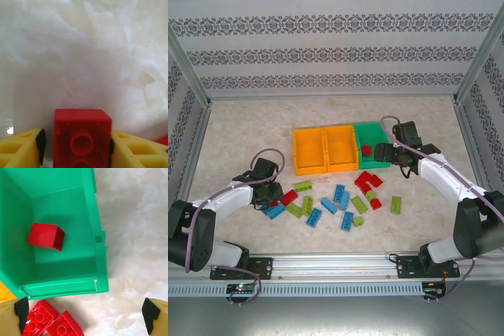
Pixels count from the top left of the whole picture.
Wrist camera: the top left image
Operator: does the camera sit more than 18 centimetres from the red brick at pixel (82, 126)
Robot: No.
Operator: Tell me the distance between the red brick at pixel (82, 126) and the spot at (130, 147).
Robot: Approximately 2.7 centimetres.
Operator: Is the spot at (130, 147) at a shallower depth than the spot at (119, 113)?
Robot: Yes.
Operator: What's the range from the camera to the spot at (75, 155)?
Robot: Approximately 7.1 centimetres.
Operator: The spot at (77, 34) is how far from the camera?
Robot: Approximately 9.0 centimetres.
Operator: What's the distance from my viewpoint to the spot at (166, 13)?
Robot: Approximately 10.0 centimetres.
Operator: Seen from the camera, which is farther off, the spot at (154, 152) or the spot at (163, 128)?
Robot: The spot at (163, 128).
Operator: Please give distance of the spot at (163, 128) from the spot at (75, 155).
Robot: Approximately 7.7 centimetres.
